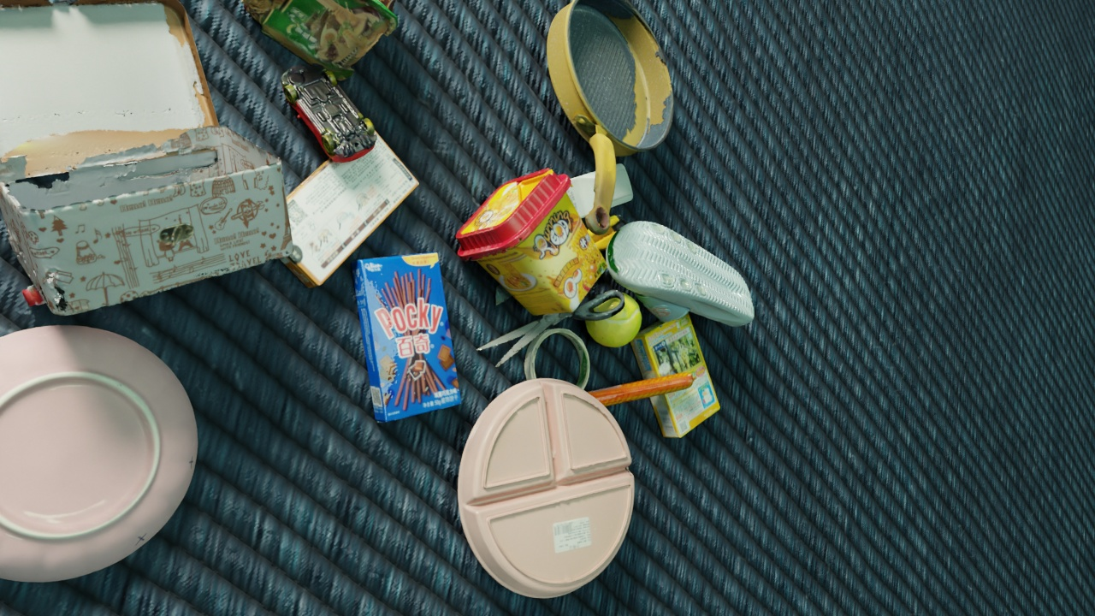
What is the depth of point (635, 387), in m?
0.920
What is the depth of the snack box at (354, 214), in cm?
73.9
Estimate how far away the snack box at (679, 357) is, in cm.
99.2
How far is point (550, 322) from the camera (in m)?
0.852
